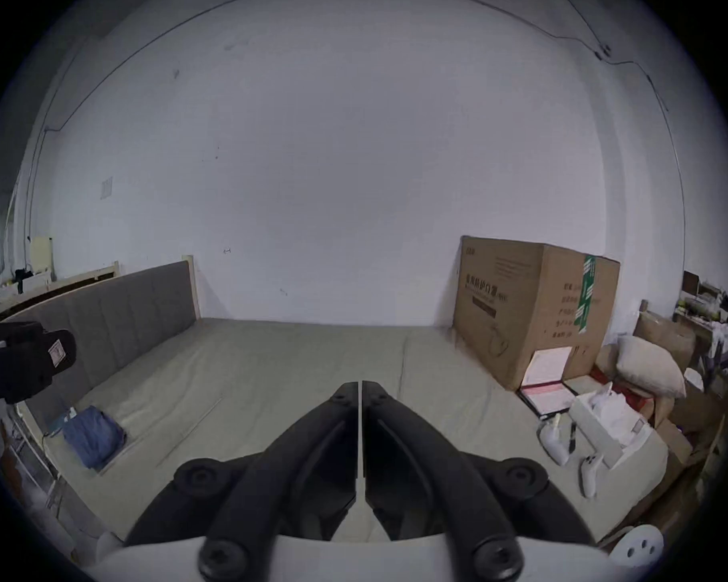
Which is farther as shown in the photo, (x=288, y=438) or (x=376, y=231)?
(x=376, y=231)

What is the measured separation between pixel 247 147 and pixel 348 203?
0.650 m

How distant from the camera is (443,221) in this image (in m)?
1.075

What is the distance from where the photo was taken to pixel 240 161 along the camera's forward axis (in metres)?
0.969

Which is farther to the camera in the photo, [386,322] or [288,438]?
[386,322]

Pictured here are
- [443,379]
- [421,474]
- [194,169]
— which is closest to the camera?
[421,474]

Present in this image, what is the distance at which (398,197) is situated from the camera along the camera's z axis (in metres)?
1.044

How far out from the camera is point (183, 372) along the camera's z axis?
61.7 centimetres

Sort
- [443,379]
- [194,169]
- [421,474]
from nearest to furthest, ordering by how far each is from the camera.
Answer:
1. [421,474]
2. [443,379]
3. [194,169]

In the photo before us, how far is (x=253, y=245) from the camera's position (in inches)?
42.74

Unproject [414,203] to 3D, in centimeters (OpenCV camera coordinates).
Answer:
(25.1, -43.1, 105.2)

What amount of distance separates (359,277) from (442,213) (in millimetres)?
536

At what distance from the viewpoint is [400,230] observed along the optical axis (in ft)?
3.564

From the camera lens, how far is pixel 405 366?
31.75 inches

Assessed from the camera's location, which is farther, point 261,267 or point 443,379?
point 261,267

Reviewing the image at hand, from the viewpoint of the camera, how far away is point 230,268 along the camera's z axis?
1111 mm

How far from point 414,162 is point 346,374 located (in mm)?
1009

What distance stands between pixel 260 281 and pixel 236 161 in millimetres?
681

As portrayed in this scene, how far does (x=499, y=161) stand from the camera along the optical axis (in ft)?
3.192

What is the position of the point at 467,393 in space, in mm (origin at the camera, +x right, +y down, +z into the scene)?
(335, 329, 639)

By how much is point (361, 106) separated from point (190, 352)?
4.658 ft

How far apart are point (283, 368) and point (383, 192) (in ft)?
2.948

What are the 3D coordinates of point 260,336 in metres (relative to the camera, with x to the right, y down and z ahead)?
(-0.488, 0.217, 0.985)
